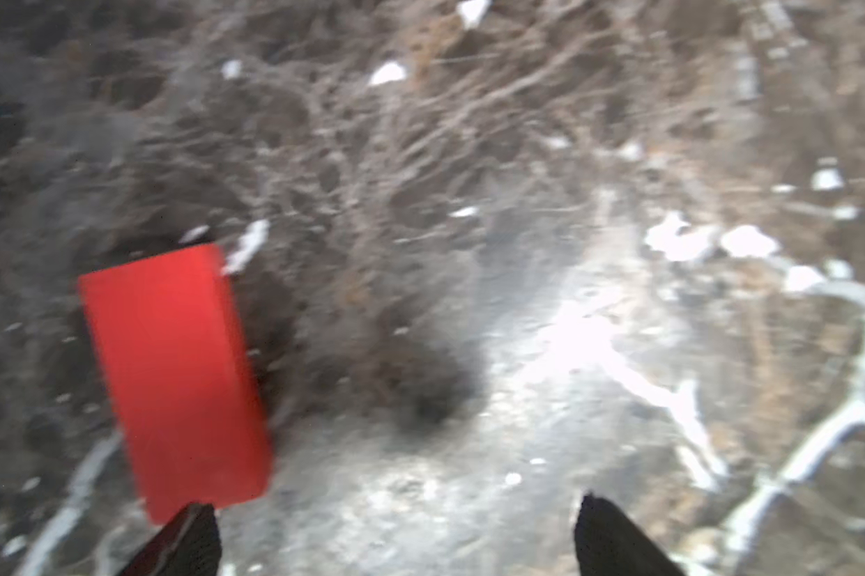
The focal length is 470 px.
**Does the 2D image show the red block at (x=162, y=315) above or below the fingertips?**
Above

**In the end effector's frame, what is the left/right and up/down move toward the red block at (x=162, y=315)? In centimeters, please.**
Left 5.4 centimeters, up 2.6 centimeters

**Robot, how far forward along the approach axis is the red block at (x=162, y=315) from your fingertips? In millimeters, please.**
31 millimeters

